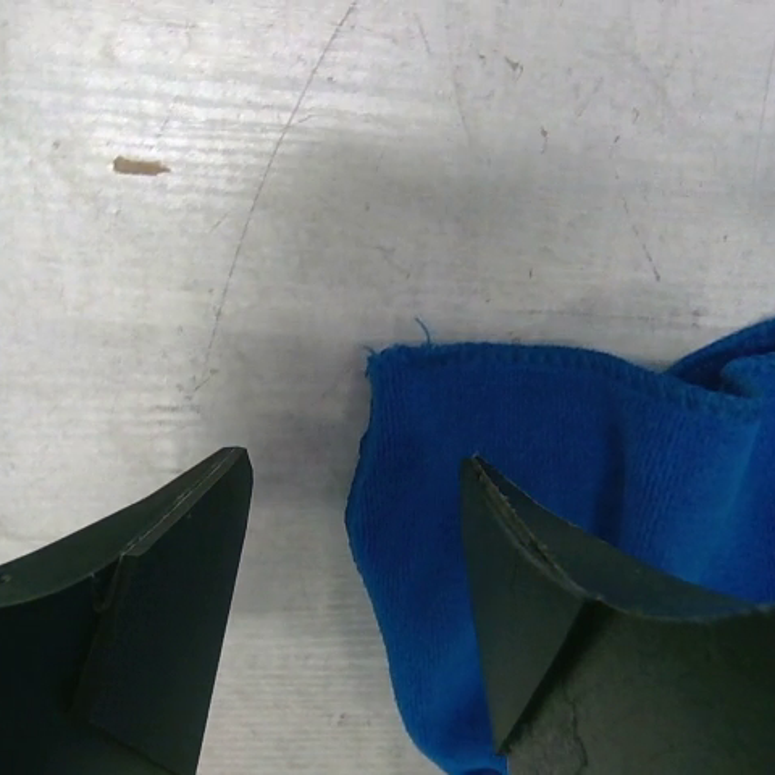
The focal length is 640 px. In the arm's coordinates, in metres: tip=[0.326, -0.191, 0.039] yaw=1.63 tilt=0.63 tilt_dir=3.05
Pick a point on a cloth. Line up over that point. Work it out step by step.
Cloth: at (733, 467)
Spot straight below the gripper: (346, 435)
Offset right in the picture ≈ 0.097 m
Offset up in the picture ≈ -0.003 m
Picture right, in the arm's axes = (cos(yaw), sin(yaw)) = (cos(1.63), sin(1.63)) = (-0.059, 0.998)
Picture up, in the arm's axes = (-sin(yaw), cos(yaw)) = (-0.998, -0.059)
Move = offset right * picture right + offset up * picture up = 0.097 * (-0.059, 0.998) + (-0.003) * (-0.998, -0.059) = (-0.003, 0.097) m
New position = tip + move = (0.326, -0.191) + (-0.003, 0.097) = (0.323, -0.094) m
Distance to move = sqrt((-0.003)^2 + 0.097^2) = 0.097 m
Lined up before the move (within 0.02 m)? 0.097 >= 0.02, so no
